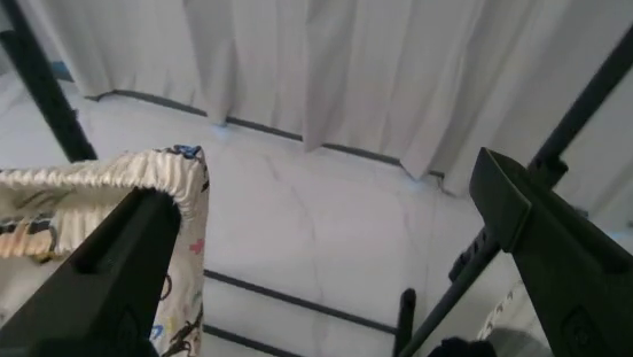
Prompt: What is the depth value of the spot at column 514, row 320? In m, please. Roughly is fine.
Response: 0.72 m or so.

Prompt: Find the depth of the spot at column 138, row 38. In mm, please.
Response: 1352 mm or so.

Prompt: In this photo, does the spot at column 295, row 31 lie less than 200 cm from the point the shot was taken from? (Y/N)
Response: Y

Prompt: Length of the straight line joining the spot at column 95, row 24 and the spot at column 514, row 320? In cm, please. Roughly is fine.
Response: approx 157 cm

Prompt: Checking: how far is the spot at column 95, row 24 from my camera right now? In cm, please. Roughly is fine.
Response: Looks like 132 cm.

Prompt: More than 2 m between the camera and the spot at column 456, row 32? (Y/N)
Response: N

